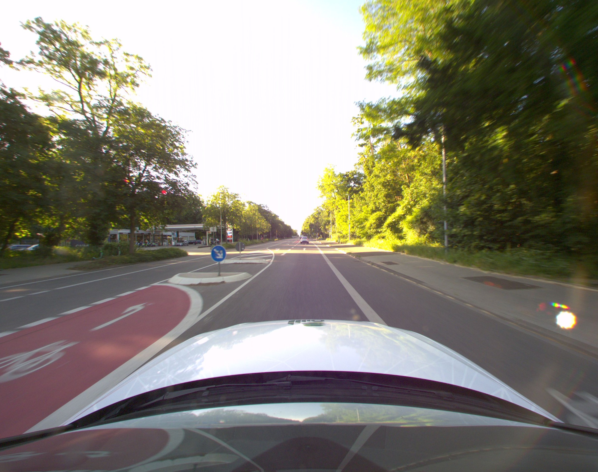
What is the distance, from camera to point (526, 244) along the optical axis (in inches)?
336

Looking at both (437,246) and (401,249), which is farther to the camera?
(401,249)

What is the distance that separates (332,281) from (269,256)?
10.6 metres

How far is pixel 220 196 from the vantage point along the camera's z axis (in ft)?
117

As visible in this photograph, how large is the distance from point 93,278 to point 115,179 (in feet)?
24.1

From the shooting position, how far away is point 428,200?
44.5ft

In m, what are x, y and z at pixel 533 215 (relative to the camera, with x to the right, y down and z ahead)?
(8.80, -0.74, 8.56)

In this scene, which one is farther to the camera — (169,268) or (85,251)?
(85,251)

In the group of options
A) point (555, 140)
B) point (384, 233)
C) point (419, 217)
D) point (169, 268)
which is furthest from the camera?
point (384, 233)

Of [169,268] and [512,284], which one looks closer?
[512,284]

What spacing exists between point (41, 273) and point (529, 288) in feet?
67.8

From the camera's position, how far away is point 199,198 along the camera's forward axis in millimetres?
19145

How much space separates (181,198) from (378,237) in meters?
20.8

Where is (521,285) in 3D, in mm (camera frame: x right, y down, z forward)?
(5750, 1319, 5889)

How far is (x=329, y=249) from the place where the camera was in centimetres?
2510

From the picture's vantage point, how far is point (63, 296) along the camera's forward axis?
21.0 ft

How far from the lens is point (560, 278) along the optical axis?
6.09 meters

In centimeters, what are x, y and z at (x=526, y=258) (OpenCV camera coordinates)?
(719, 77, 721)

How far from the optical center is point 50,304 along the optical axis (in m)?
5.45

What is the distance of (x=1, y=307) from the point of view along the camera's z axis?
5.44 m

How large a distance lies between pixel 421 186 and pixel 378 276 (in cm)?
1948

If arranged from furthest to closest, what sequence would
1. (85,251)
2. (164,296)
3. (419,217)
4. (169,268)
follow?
(85,251) → (419,217) → (169,268) → (164,296)

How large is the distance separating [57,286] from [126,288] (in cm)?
336
